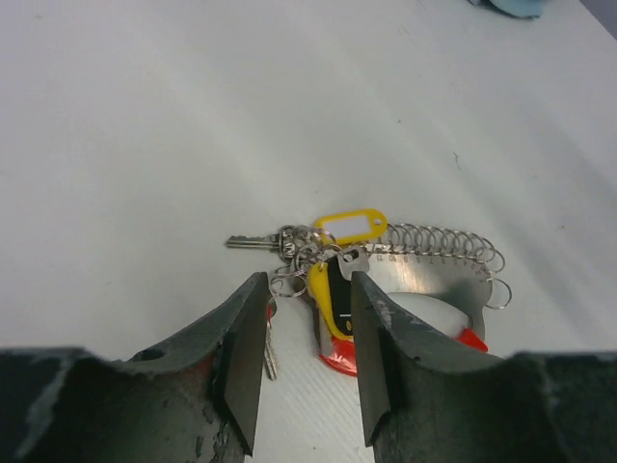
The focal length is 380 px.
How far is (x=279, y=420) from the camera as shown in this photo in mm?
201

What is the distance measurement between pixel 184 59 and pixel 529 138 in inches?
12.21

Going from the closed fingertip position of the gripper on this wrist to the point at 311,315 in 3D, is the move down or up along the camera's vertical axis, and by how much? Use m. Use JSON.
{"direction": "down", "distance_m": 0.032}

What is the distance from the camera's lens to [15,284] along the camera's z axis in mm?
186

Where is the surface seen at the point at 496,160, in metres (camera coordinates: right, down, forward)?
(0.160, -0.061, 0.327)

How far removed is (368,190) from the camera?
10.75 inches

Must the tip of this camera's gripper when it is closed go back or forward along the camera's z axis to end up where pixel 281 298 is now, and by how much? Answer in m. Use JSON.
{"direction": "forward", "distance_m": 0.076}

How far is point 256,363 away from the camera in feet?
0.369

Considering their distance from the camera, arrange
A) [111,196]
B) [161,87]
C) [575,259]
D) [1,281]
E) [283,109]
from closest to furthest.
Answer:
[1,281] → [111,196] → [161,87] → [283,109] → [575,259]

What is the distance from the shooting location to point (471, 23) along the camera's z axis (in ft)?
1.281

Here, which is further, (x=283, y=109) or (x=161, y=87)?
(x=283, y=109)

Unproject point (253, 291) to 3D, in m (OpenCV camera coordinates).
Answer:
(-0.019, 0.019, 0.117)

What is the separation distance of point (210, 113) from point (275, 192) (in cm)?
7.1

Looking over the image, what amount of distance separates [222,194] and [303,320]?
9.3 centimetres

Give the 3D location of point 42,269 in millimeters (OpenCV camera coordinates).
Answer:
(-140, 20, 192)

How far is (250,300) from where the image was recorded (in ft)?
0.360

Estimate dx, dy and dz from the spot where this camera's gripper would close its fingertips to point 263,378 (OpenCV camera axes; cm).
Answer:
(-2.6, 6.2, 5.7)

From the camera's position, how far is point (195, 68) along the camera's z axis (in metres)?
0.264

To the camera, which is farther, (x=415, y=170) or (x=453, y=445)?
(x=415, y=170)

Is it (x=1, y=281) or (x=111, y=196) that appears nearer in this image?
(x=1, y=281)

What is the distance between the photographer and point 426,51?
350mm

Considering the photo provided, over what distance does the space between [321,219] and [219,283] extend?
0.077m

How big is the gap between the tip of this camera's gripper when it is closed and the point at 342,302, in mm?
81

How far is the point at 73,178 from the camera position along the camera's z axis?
8.37 inches

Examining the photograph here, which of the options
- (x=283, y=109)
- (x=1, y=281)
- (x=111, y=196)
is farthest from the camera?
(x=283, y=109)

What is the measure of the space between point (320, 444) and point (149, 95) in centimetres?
23.7

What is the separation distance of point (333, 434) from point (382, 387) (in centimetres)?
15.0
